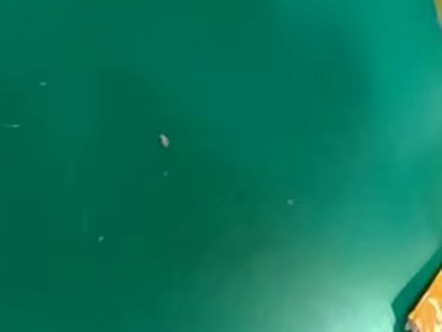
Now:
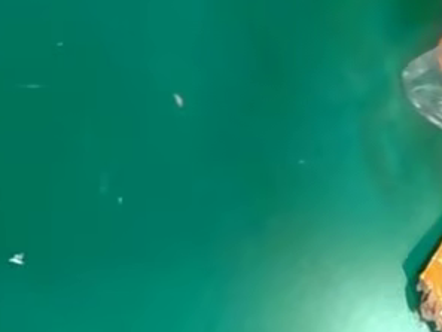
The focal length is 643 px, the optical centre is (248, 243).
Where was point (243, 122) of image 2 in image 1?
[231, 162]
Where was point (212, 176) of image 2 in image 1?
[197, 215]
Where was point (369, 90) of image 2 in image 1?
[364, 130]
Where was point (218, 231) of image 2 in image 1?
[201, 270]
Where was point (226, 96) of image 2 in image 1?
[215, 136]
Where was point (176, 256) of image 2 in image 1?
[157, 295]
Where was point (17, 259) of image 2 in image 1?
out of view
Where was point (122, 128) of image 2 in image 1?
[105, 168]
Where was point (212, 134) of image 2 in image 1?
[198, 174]
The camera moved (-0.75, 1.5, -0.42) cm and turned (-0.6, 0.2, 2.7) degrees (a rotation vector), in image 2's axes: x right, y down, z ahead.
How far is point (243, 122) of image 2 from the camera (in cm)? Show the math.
Same point in image 1: (231, 162)
Lens distortion: small
Without the rotation = (231, 162) rotated by (0.6, -0.2, -2.7) degrees = (225, 156)
Shift in y = 156 - 122 = 34 px
Pixels from centre = 156 - 243 = -87 px
Depth = (focal length * move down - pixels from centre * move ahead) / shift = (643 * 1.5 - (-87) * (-0.42)) / 34 = (964.5 - 36.54) / 34 = 927.96 / 34 = 27.3 cm
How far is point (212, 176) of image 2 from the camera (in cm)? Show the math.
Same point in image 1: (197, 215)
Lens distortion: small
Without the rotation = (197, 215) rotated by (0.6, -0.2, -2.7) degrees = (193, 211)
Shift in y = 211 - 176 = 35 px
Pixels from centre = 211 - 243 = -32 px
Depth = (focal length * move down - pixels from centre * move ahead) / shift = (643 * 1.5 - (-32) * (-0.42)) / 35 = (964.5 - 13.44) / 35 = 951.06 / 35 = 27.2 cm
